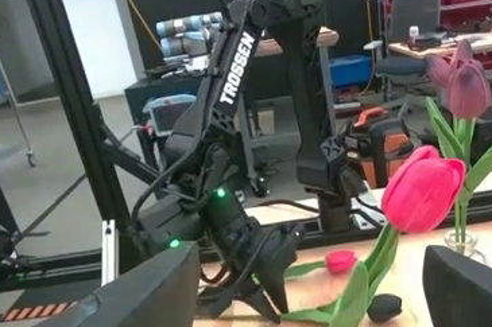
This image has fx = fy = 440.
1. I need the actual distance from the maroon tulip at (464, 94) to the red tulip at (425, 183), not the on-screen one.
About 16.0 centimeters.
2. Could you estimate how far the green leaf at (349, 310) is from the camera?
About 24.1 centimeters.
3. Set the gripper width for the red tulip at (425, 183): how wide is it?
About 3.3 centimeters.
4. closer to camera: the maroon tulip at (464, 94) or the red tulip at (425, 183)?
The red tulip.
